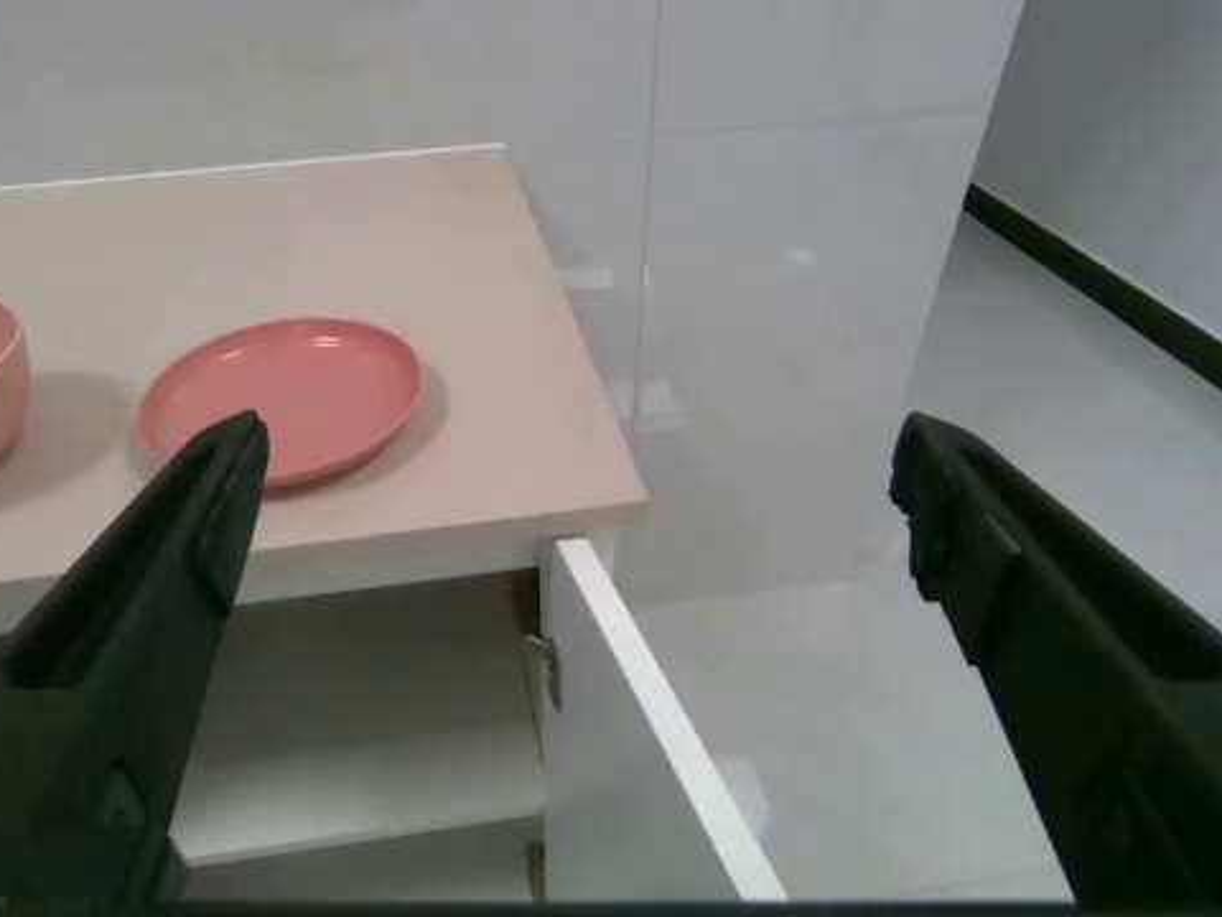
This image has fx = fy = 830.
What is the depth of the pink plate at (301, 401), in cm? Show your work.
True size ≈ 16.7 cm
Endpoints: (141, 434), (421, 378)
Size in the image = √((421 − 141)² + (434 − 378)²) = 286 px
Depth = focal length × true size ÷ size in the image = 830 × 16.7 ÷ 286 = 48.5 cm
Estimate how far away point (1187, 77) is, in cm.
149.9
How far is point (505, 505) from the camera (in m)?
0.444
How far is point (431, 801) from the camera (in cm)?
70.2
